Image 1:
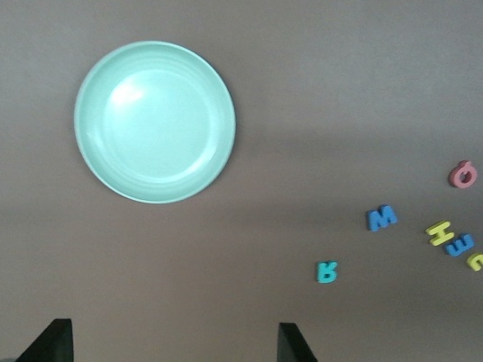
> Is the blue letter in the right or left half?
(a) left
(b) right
b
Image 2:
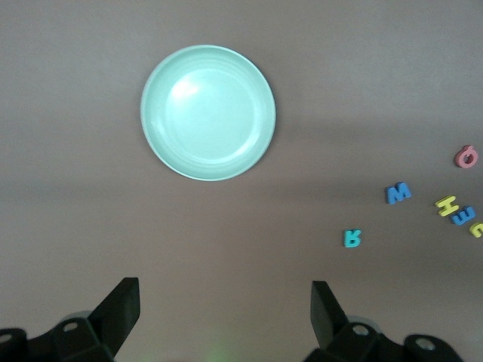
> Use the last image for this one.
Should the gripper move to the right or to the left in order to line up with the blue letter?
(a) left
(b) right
b
